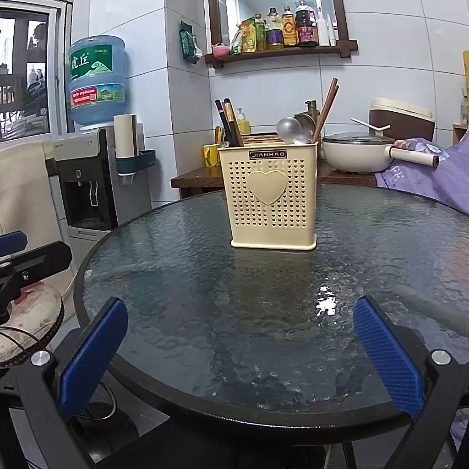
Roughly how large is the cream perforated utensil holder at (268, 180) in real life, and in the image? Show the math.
Physical size ≈ 16.0 cm
Opposite edges: (267, 248), (268, 143)
Size in pixels = √((268 − 267)² + (248 − 143)²) = 105 px
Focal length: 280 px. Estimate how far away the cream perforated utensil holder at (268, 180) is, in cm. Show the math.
Depth = focal length × physical size / size in pixels = 280 × 16.0 / 105 = 42.7 cm
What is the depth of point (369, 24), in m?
1.047
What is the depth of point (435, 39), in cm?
94.0
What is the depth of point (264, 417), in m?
0.159
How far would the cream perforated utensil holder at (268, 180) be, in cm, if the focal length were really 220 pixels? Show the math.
Depth = focal length × physical size / size in pixels = 220 × 16.0 / 105 = 33.5 cm
